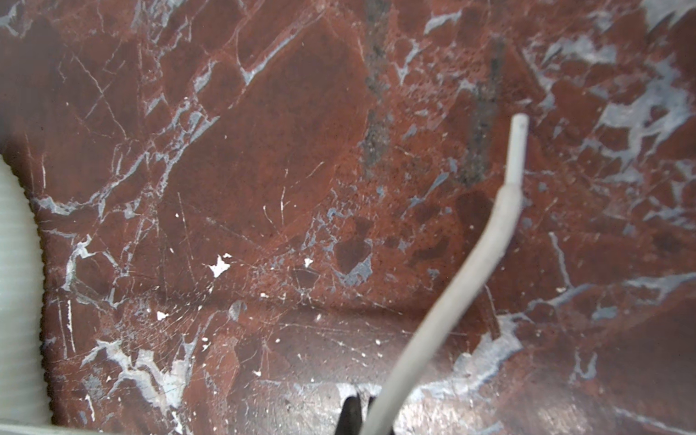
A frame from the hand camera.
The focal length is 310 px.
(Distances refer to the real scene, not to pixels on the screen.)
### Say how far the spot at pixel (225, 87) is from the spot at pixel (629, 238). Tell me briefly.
~0.185 metres

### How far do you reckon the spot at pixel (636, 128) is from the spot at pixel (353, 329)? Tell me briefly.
Approximately 0.129 metres.

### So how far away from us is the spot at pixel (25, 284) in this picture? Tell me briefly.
Roughly 0.202 metres.

